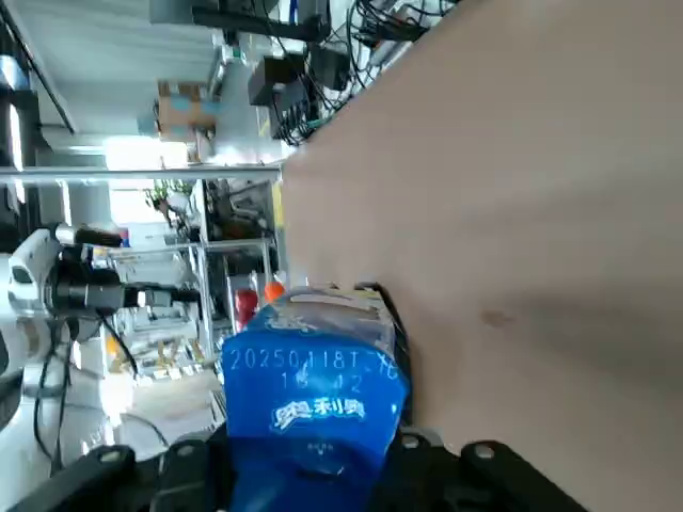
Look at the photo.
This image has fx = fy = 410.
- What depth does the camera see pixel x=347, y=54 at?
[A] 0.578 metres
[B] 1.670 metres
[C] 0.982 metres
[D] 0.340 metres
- [C] 0.982 metres
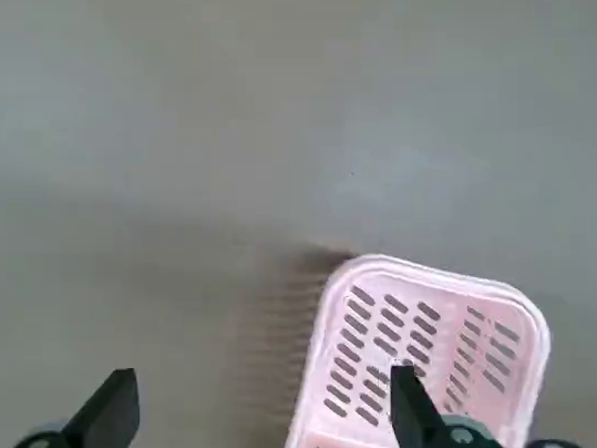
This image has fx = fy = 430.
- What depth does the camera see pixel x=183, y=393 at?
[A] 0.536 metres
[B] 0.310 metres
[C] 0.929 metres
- [A] 0.536 metres
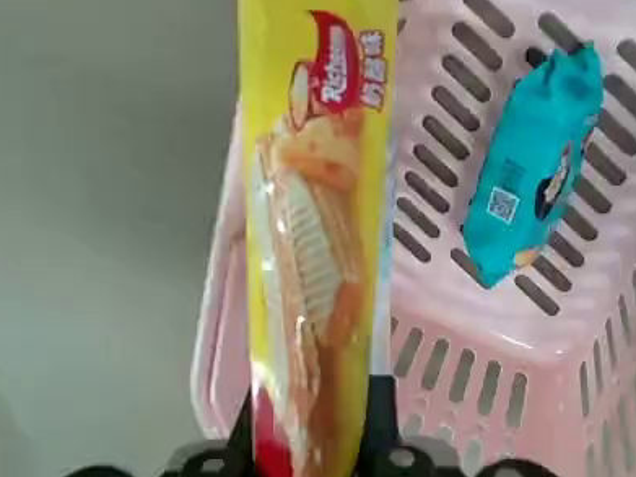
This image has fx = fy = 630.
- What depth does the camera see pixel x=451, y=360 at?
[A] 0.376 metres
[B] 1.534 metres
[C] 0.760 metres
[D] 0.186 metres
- [A] 0.376 metres
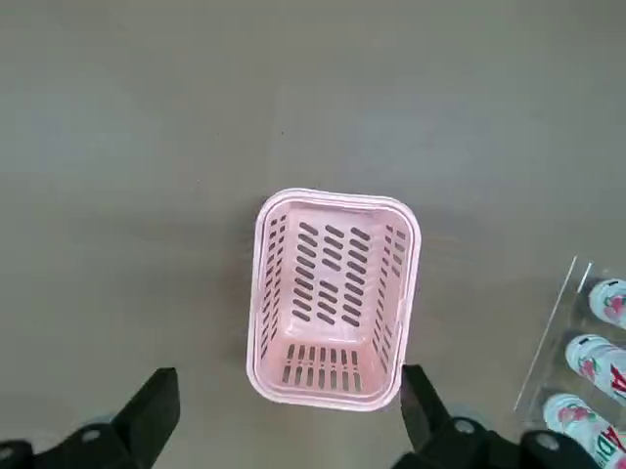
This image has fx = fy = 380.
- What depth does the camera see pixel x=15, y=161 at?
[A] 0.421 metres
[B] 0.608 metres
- [B] 0.608 metres
